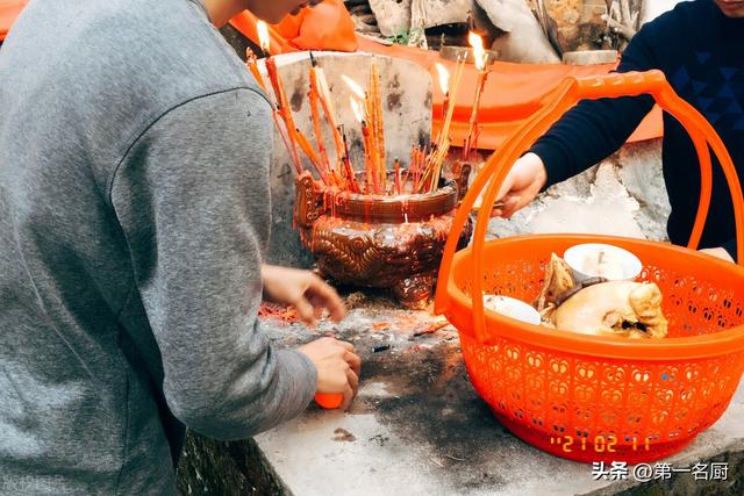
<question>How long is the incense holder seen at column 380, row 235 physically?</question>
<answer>0.27 metres</answer>
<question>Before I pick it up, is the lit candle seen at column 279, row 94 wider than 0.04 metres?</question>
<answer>nope</answer>
